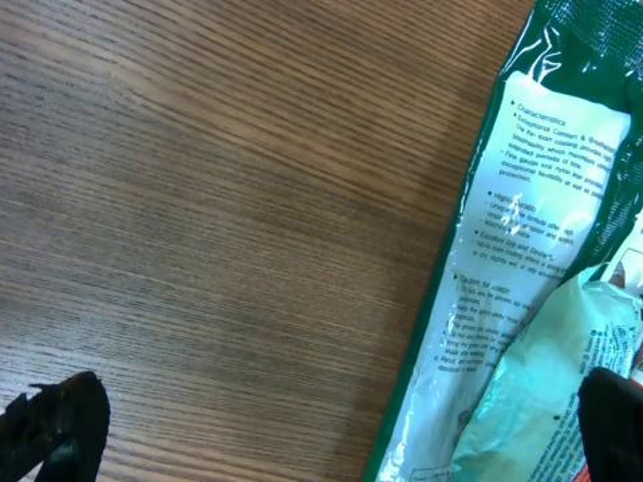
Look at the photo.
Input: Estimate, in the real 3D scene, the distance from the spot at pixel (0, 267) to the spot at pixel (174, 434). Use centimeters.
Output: roughly 8.9 centimeters
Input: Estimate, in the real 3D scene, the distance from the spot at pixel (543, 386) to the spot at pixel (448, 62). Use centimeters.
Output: roughly 12.3 centimeters
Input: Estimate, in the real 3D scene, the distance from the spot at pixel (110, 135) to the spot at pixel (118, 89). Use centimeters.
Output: roughly 1.6 centimeters
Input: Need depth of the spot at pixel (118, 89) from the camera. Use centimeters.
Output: About 15.1 centimeters from the camera.
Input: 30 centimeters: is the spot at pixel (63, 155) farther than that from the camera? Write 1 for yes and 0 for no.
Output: 0
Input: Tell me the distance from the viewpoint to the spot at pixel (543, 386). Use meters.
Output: Roughly 0.148 meters from the viewpoint.
